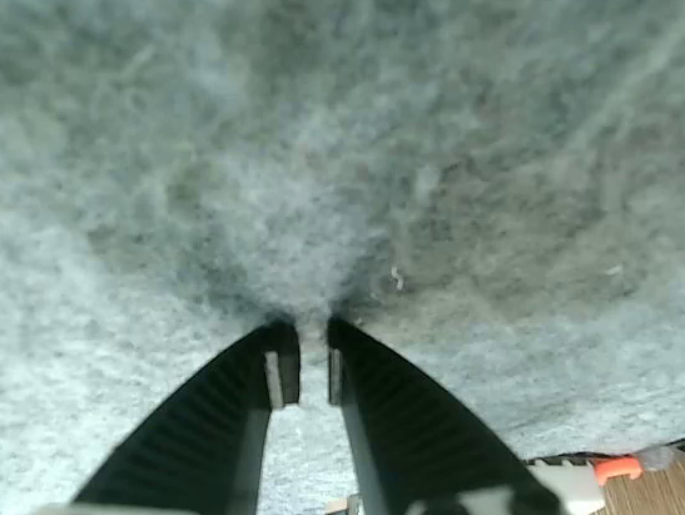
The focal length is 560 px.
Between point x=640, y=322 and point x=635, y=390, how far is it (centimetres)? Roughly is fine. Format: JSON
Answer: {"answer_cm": 7}
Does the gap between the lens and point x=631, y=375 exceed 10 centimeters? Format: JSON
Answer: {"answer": true}
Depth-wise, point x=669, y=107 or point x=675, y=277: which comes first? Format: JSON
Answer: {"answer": "point x=669, y=107"}
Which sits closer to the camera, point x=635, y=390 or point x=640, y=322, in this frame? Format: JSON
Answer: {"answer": "point x=640, y=322"}
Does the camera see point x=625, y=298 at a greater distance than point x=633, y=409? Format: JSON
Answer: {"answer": false}
